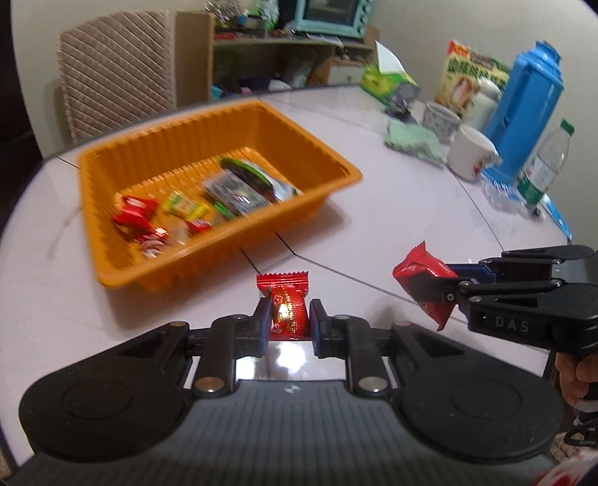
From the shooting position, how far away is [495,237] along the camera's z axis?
1.230ft

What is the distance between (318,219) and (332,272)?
7.6 cm

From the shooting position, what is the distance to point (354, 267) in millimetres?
297

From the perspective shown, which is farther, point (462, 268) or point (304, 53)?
point (304, 53)

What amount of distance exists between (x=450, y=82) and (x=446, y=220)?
18.31 inches

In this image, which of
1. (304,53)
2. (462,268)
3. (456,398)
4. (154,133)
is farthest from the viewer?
(304,53)

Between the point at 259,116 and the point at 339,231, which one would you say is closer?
the point at 339,231

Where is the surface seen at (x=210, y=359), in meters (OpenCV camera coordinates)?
(-0.023, 0.035, 0.072)

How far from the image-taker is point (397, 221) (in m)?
0.357

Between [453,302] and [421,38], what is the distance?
1328 millimetres

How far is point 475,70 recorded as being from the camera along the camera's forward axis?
514 millimetres

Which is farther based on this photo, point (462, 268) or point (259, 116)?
point (259, 116)

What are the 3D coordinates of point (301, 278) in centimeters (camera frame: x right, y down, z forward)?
(0.6, 2.6, 17.0)

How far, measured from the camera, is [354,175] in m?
0.293

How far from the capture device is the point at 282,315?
148 millimetres

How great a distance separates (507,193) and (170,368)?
1.927 feet

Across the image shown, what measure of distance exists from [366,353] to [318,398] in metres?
0.025

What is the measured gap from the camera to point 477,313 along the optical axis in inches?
4.99

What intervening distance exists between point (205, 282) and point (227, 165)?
0.503 feet

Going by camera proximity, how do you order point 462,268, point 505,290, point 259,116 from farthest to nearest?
point 259,116 > point 462,268 > point 505,290

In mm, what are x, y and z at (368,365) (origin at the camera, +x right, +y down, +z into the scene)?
(21, 35, 69)

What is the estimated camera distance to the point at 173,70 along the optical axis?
1072mm

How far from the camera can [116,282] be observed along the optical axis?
0.551ft
